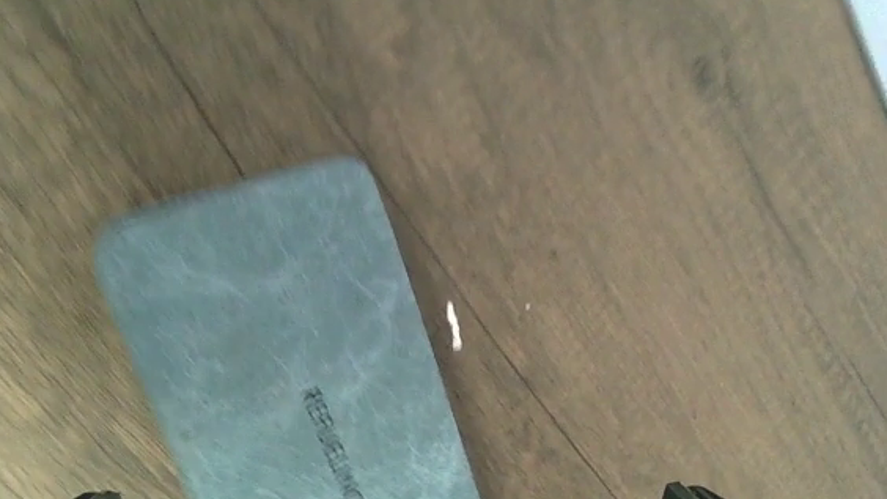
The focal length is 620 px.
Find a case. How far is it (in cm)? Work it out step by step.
Position in the image: (313, 436)
Opposite edges: (186, 490), (449, 403)
Apparent span = sqrt((449 - 186)**2 + (490 - 403)**2) = 277 px
Physical span ~ 6.5 cm
Distance = focal length * physical span / apparent span = 620 * 6.5 / 277 = 14.5 cm
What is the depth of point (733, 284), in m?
0.25
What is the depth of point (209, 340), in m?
0.13
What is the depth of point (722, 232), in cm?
24.5
